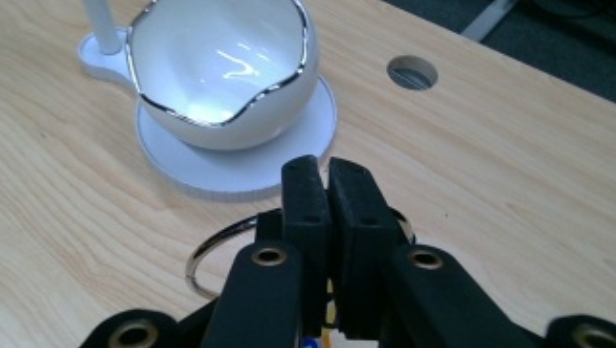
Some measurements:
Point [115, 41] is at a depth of 37.4 centimeters.
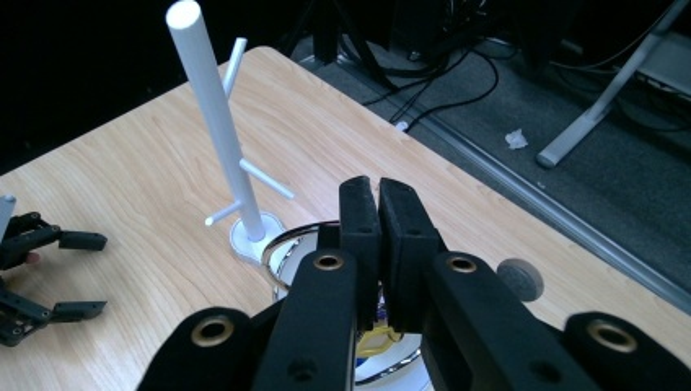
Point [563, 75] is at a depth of 161.0 centimeters.
